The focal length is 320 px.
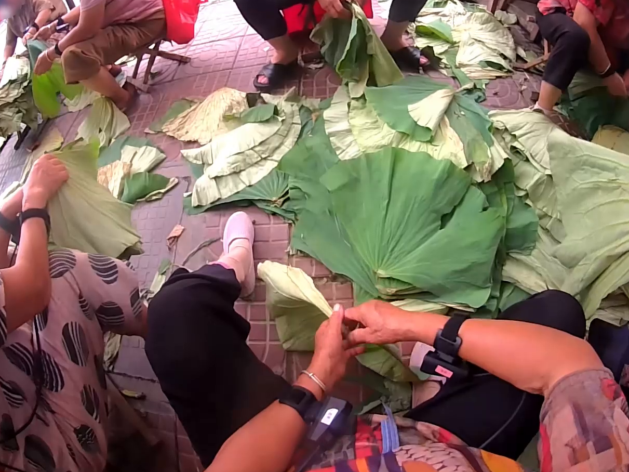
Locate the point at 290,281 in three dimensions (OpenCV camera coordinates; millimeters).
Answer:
(-46, 86, 598)

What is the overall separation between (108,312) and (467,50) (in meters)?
1.498

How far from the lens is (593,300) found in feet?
1.240

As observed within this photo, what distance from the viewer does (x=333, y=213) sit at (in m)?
0.812

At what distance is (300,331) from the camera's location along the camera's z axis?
693 millimetres

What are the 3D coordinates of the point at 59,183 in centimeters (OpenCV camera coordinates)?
(-51.6, -9.6, 48.3)

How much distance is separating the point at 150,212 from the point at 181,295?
0.671 metres

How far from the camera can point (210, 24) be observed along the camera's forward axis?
1385 millimetres

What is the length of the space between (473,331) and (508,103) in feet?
3.459

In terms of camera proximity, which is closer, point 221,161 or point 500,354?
point 500,354

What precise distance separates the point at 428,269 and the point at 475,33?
4.261ft

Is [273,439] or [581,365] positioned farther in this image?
[273,439]

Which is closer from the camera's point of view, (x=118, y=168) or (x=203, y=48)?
(x=118, y=168)

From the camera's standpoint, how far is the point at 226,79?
1157 mm

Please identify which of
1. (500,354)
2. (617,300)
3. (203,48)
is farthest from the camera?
(203,48)

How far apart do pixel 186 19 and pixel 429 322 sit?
4.572 feet

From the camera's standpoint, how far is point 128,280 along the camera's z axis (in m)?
0.541

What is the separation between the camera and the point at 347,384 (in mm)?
665

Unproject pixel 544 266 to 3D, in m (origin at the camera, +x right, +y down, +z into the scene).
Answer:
(0.569, 0.085, 0.642)

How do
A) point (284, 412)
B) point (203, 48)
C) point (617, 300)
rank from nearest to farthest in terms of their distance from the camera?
point (284, 412) < point (617, 300) < point (203, 48)

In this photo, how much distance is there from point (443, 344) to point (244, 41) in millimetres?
1493

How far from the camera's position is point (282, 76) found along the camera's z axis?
1.116 metres

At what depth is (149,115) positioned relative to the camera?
3.603 feet
